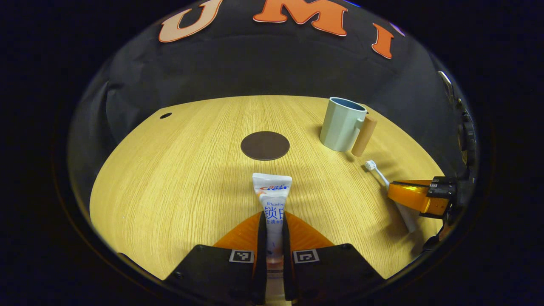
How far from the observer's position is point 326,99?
525 millimetres

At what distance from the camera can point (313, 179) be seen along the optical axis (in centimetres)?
19.7

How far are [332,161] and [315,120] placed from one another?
172mm

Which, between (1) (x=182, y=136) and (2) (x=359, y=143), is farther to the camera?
(1) (x=182, y=136)

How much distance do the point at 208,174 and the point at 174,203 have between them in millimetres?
79

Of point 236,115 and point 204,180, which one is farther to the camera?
point 236,115

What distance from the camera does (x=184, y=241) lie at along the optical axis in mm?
111

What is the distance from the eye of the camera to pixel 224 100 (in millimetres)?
461

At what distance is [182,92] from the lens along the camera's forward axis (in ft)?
1.426

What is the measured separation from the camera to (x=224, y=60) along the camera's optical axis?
356mm

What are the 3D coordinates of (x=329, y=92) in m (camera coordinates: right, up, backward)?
(0.264, 0.338, -0.521)

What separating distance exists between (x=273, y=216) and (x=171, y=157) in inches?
9.52

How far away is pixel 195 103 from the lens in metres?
0.458

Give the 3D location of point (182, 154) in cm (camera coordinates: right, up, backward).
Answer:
(-18.0, 0.6, -22.9)

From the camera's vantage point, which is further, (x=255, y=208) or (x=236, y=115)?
(x=236, y=115)

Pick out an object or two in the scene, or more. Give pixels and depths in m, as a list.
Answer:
- toothpaste (272,199): 0.129 m

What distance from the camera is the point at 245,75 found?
1.414 feet

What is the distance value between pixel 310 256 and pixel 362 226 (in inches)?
5.30
